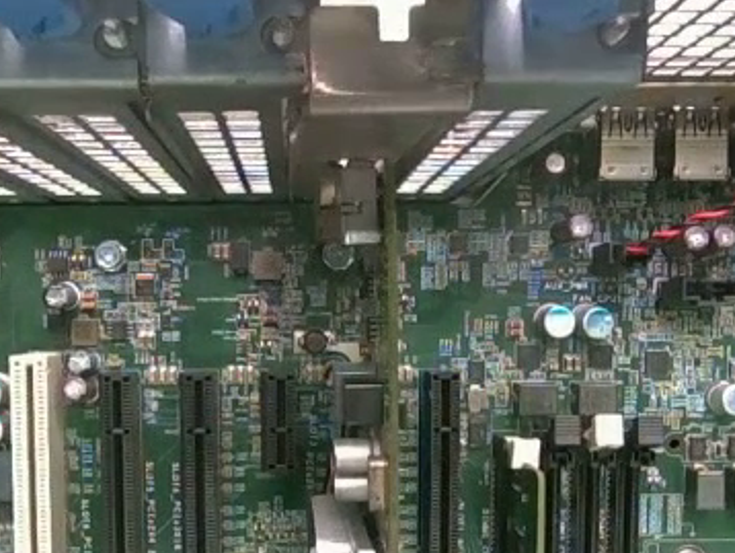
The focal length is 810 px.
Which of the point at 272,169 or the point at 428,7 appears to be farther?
the point at 272,169

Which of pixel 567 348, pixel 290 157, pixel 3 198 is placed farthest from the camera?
pixel 567 348

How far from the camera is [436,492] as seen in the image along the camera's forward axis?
206 millimetres

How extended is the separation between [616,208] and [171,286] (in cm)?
11.6

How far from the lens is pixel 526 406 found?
0.209 meters

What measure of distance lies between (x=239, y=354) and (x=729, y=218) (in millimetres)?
130

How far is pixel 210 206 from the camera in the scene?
8.16 inches

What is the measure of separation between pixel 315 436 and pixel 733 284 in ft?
0.361

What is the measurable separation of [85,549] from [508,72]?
161 millimetres

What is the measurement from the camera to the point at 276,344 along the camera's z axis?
20.7 centimetres

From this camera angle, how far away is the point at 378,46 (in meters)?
0.105

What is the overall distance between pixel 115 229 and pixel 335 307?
0.196 feet

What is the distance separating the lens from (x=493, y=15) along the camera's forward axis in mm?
103

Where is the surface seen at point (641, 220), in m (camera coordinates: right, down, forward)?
(0.070, -0.014, 0.215)

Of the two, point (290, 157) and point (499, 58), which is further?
point (290, 157)

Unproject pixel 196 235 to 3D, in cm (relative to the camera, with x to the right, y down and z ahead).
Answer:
(-4.4, -1.0, 20.6)

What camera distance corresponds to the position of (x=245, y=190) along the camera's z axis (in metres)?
0.189

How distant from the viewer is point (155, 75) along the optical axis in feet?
0.329

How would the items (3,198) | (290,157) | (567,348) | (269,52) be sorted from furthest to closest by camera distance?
(567,348) → (3,198) → (290,157) → (269,52)

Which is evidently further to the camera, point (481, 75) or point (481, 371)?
point (481, 371)

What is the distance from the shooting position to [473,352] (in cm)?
21.1

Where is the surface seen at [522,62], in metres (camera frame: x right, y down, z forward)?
(0.019, -0.026, 0.104)

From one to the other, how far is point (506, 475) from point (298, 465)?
53 mm
